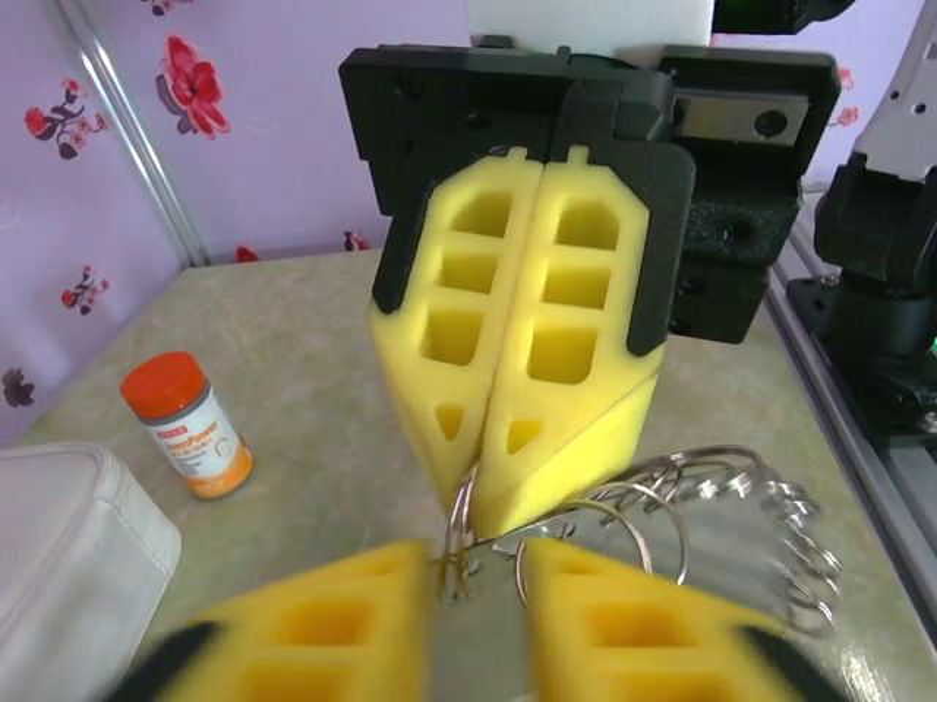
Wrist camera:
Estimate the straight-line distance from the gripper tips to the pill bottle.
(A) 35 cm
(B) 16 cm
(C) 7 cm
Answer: (A) 35 cm
